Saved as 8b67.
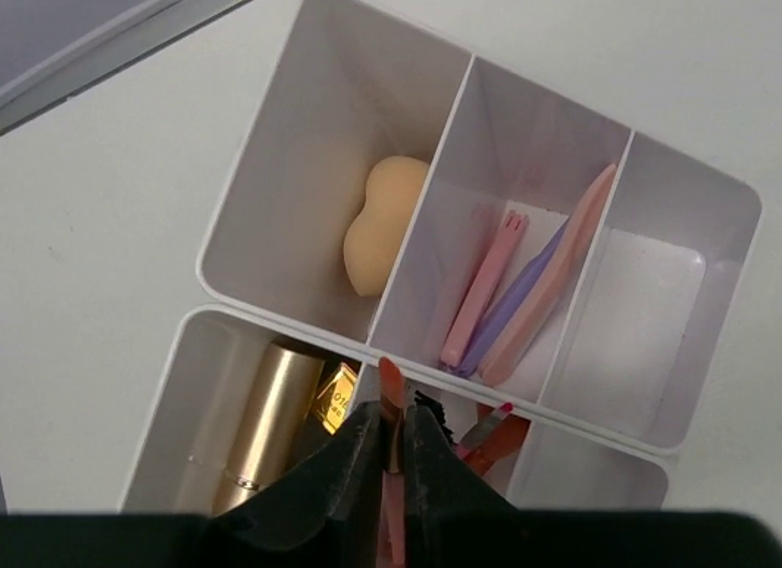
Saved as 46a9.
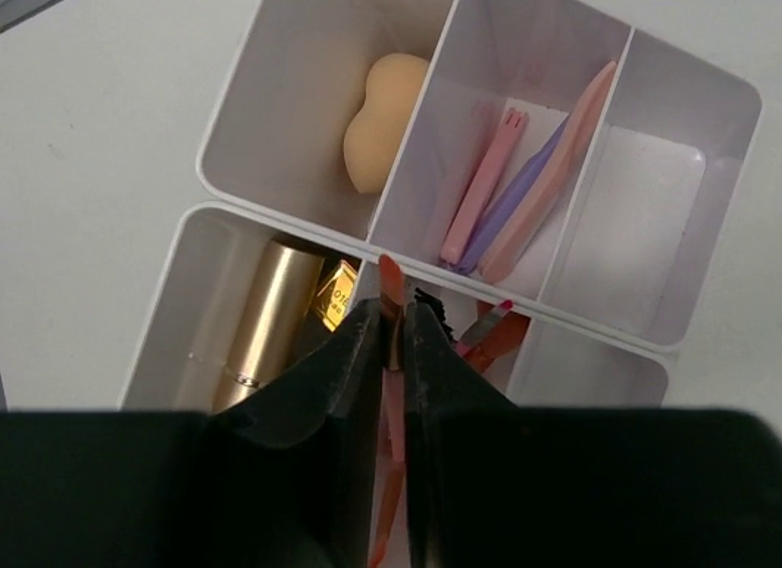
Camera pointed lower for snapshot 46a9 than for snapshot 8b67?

Yes.

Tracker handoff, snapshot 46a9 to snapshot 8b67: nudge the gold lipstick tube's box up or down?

Down.

